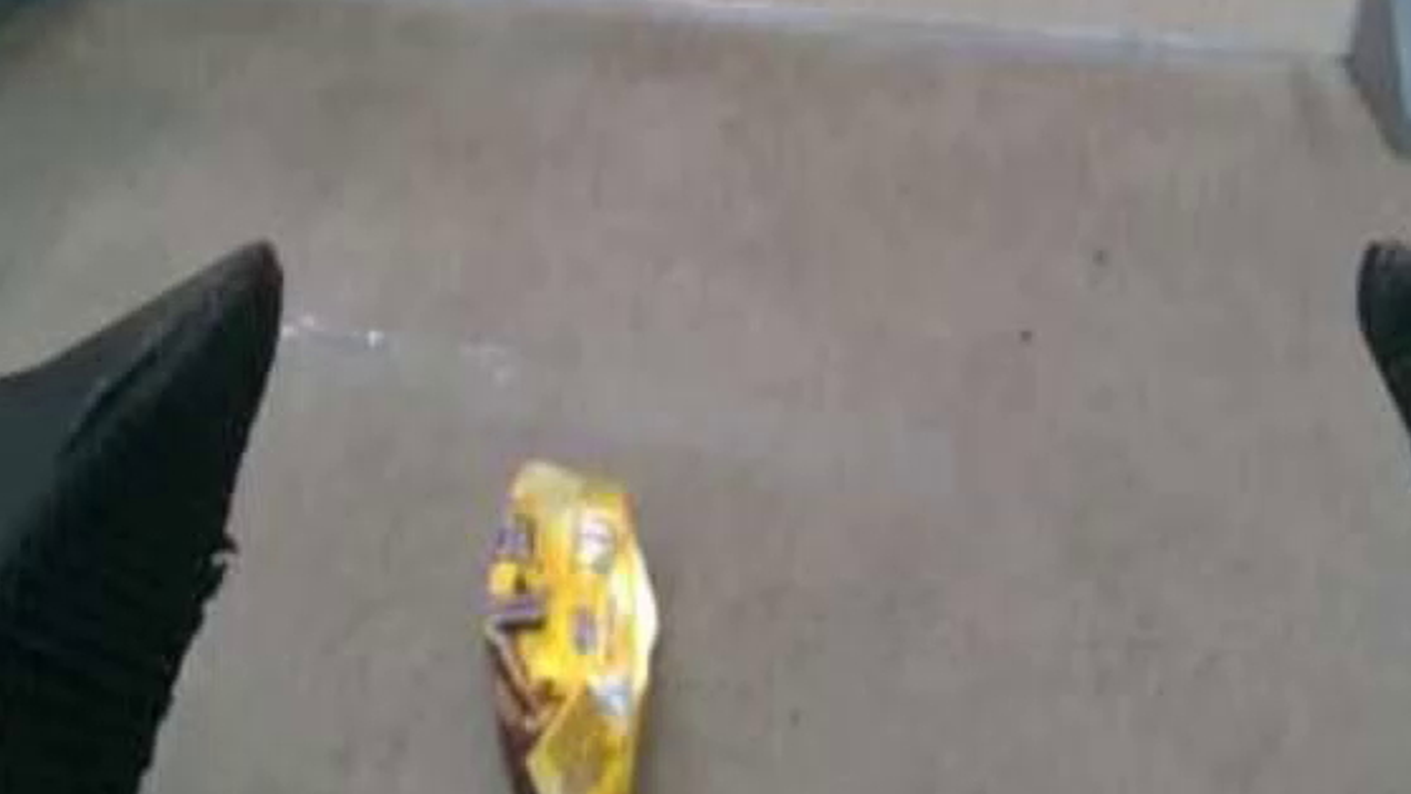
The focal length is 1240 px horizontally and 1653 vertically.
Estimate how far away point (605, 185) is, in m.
0.916
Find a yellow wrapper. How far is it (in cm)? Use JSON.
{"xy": [570, 628], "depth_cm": 56.0}
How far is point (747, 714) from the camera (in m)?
0.556
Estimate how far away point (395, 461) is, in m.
0.693
